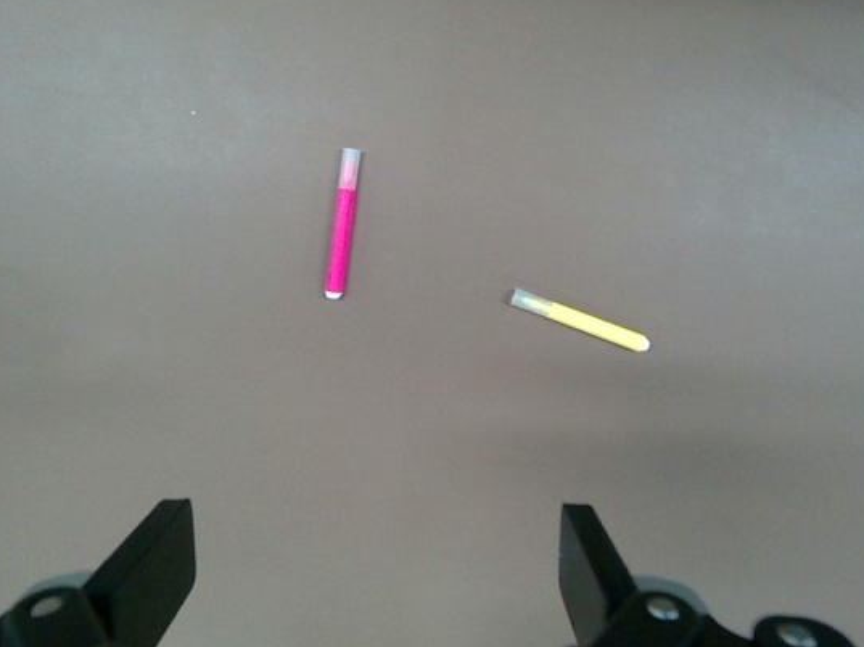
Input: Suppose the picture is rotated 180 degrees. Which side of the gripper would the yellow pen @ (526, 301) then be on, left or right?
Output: left
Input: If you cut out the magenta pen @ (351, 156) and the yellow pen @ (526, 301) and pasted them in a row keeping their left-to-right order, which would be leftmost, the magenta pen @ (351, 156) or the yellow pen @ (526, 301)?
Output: the magenta pen
